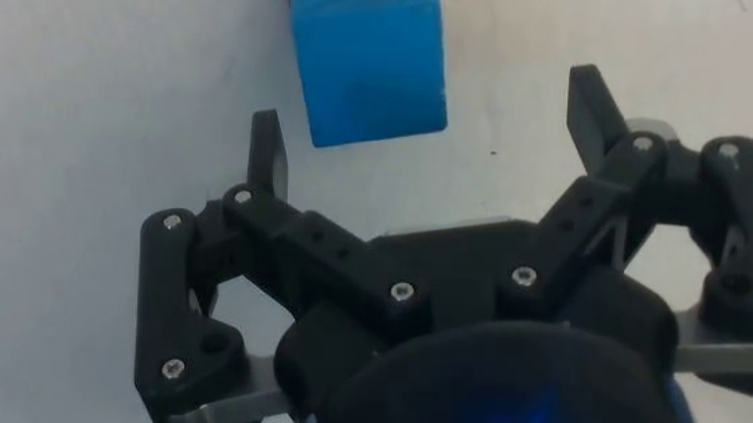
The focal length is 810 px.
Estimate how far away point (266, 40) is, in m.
0.370
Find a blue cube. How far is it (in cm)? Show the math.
Location: (366, 12)
Opposite edges: (298, 58), (441, 38)
Apparent size = sqrt((441 - 298)**2 + (58 - 38)**2) = 144 px
Actual size ~ 4.8 cm
Distance = focal length * actual size / apparent size = 810 * 4.8 / 144 = 27.0 cm
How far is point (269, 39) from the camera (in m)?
0.369
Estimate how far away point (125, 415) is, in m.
0.520
